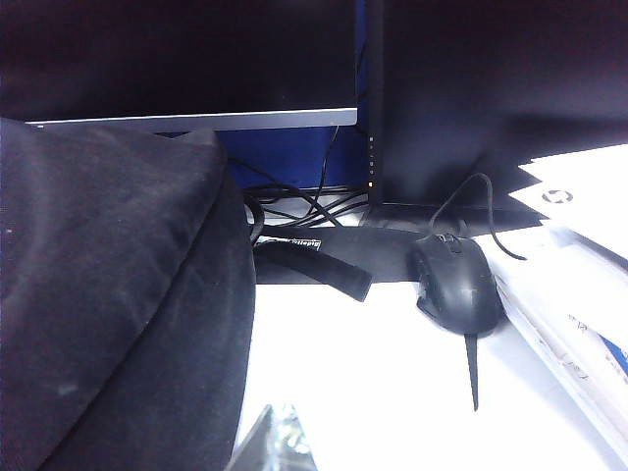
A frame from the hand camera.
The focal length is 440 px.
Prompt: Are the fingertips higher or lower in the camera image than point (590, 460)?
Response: Higher

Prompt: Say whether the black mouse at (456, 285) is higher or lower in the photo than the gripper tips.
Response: Higher

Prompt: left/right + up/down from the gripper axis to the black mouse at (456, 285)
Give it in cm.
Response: Right: 11.3 centimeters, down: 13.8 centimeters

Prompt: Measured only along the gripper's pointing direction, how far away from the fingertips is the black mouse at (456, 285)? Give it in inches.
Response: 8.7 inches

